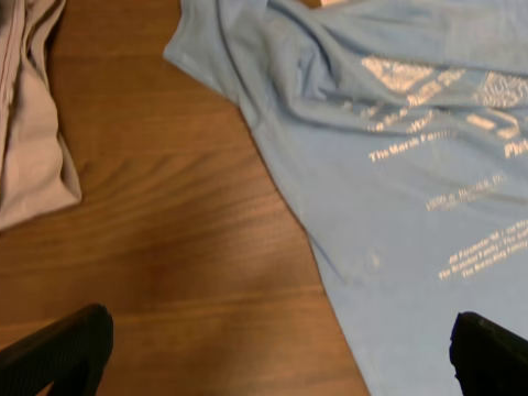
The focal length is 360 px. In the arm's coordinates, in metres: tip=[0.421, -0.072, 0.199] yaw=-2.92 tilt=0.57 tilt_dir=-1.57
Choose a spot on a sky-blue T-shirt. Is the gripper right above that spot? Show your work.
Sky-blue T-shirt: pixel (438, 109)
Spot straight below the gripper: (248, 264)
Error right in the picture ≈ 0.174 m
Error up in the picture ≈ 0.144 m
Picture right, in the arm's axes = (cos(yaw), sin(yaw)) = (cos(-2.92), sin(-2.92)) = (-0.976, -0.220)
Picture up, in the arm's axes = (-sin(yaw), cos(yaw)) = (0.220, -0.976)
Move = error right × picture right + error up × picture up = 0.174 × (-0.976, -0.220) + 0.144 × (0.220, -0.976) = (-0.138, -0.179) m
Goal = tip + move = (0.421, -0.072) + (-0.138, -0.179) = (0.283, -0.251) m
Distance to move = √((-0.138)² + (-0.179)²) = 0.226 m
Lined up (within 0.02 m)? 0.226 ≥ 0.02, so no
